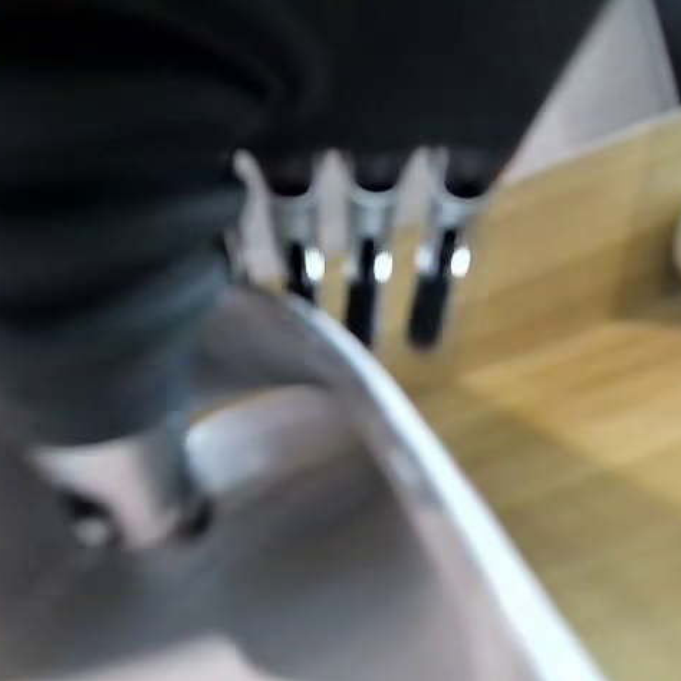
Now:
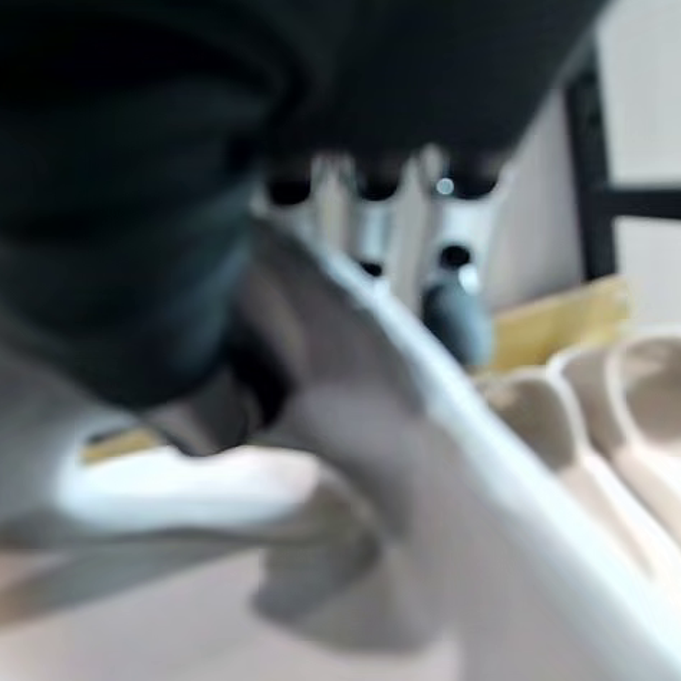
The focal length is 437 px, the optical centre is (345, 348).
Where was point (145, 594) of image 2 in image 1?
out of view
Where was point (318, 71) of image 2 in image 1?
on the gripper
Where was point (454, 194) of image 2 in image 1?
on the gripper
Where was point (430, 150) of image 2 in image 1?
on the gripper
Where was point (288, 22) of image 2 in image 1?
on the gripper
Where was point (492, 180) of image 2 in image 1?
on the gripper
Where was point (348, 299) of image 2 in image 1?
moved
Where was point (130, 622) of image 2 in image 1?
out of view
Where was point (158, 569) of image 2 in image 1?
out of view
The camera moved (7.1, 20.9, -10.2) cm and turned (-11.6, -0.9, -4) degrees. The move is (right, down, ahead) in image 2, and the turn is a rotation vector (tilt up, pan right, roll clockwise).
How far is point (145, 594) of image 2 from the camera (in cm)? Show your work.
Match in image 1: out of view, so can't triangulate
Depth by eye ≈ 10.9 cm
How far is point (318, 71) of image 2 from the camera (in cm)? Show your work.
Match in image 1: it moves with the camera, so can't triangulate
Depth by eye ≈ 5.3 cm
